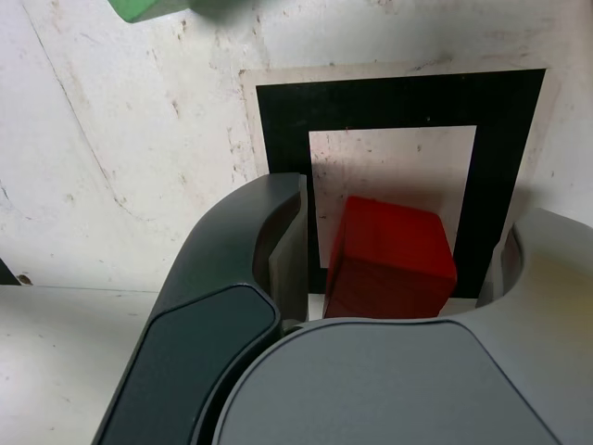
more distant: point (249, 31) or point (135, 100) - Point (135, 100).
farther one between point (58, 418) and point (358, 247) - Point (58, 418).
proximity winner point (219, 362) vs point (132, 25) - Point (219, 362).
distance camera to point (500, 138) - 12.8cm.
